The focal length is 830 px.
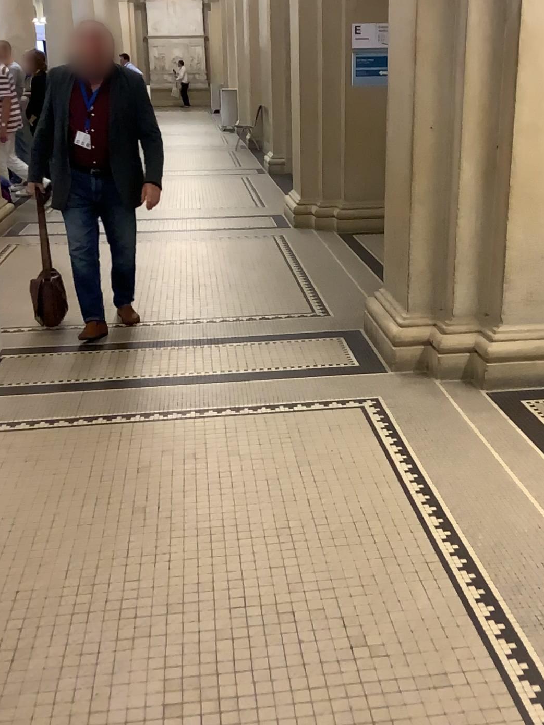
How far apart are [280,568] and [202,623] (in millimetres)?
333

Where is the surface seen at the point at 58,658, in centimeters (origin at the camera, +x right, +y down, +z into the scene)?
(-55, 77, 222)

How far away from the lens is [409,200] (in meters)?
4.16

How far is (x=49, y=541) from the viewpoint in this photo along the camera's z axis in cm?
275

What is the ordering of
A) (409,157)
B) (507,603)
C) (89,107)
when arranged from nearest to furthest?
(507,603)
(409,157)
(89,107)

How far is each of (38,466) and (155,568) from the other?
904 millimetres

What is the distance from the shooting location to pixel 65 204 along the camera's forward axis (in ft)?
15.6

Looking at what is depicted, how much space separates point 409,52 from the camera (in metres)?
3.90

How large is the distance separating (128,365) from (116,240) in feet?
2.76

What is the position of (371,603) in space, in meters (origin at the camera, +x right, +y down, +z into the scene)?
(0.28, 0.68, 2.38)

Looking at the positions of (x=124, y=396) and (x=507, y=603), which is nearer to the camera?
(x=507, y=603)

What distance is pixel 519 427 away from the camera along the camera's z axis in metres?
3.51

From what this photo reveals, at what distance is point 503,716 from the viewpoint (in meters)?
1.95

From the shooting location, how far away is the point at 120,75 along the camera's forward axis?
14.8ft

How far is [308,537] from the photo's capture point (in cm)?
273

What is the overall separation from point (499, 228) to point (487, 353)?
590 millimetres

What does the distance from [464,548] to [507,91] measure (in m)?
2.12

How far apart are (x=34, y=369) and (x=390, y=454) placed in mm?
1989

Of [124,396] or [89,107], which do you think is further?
[89,107]

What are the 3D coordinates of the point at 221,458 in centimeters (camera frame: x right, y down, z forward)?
(-19, 38, 329)

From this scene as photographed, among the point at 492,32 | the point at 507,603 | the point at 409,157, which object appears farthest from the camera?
the point at 409,157

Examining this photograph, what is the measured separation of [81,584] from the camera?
2.52 meters
